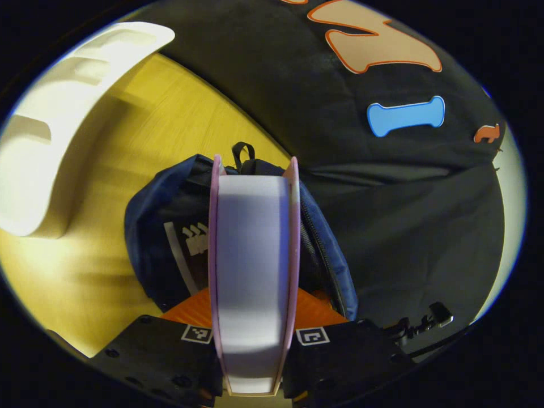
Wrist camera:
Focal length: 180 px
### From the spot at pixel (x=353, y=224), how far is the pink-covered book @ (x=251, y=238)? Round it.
Close to 62 centimetres.

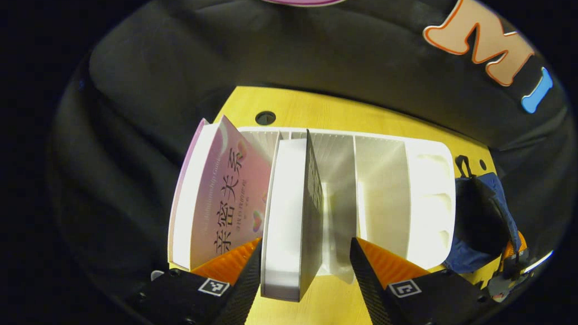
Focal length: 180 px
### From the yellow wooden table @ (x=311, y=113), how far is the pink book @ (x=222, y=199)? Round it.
Close to 39 centimetres.

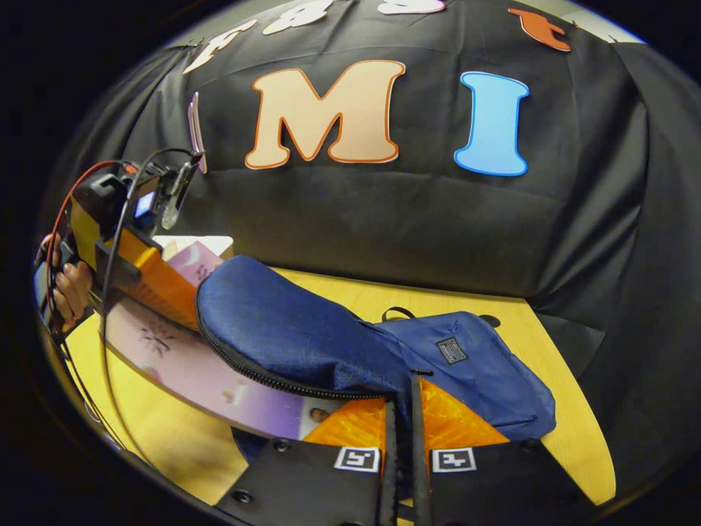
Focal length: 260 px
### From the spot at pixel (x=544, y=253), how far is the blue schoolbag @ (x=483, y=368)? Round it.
Close to 42 centimetres.

